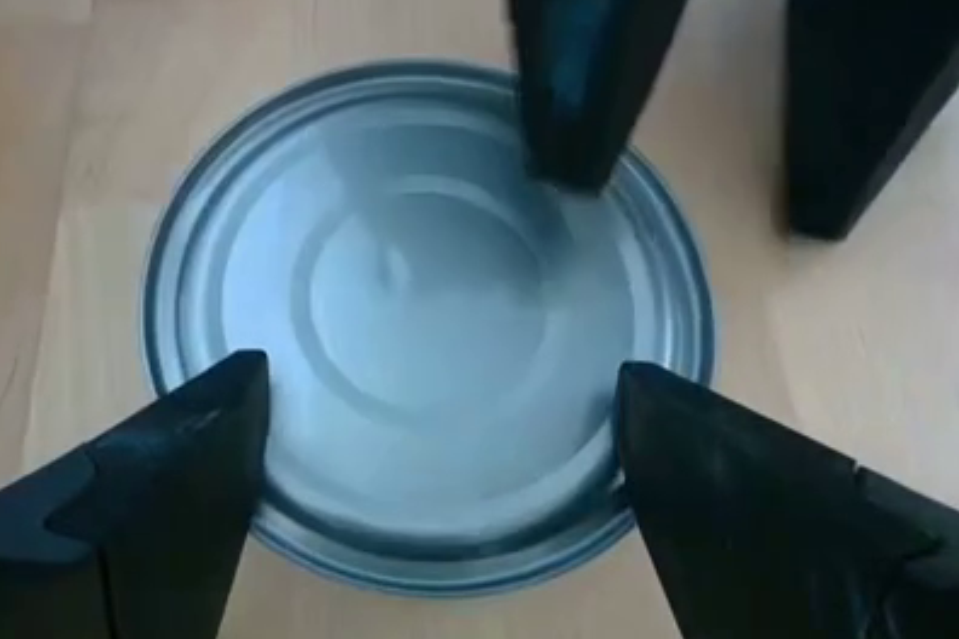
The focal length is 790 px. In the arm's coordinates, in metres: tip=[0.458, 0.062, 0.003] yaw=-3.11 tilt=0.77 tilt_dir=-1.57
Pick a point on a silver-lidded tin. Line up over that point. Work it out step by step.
Silver-lidded tin: pixel (432, 311)
Where the gripper would land: (441, 398)
Gap right in the picture ≈ -0.002 m
Gap up in the picture ≈ 0.011 m
Picture right, in the arm's axes = (cos(yaw), sin(yaw)) = (cos(-3.11), sin(-3.11)) = (-1.000, -0.032)
Picture up, in the arm's axes = (-sin(yaw), cos(yaw)) = (0.032, -1.000)
Move = gap right * picture right + gap up * picture up = -0.002 * (-1.000, -0.032) + 0.011 * (0.032, -1.000) = (0.002, -0.011) m
Target = tip + move = (0.458, 0.062) + (0.002, -0.011) = (0.460, 0.051) m
Distance to move = sqrt(0.002^2 + (-0.011)^2) = 0.011 m
Lined up before the move (within 0.02 m)? 0.011 < 0.02, so yes
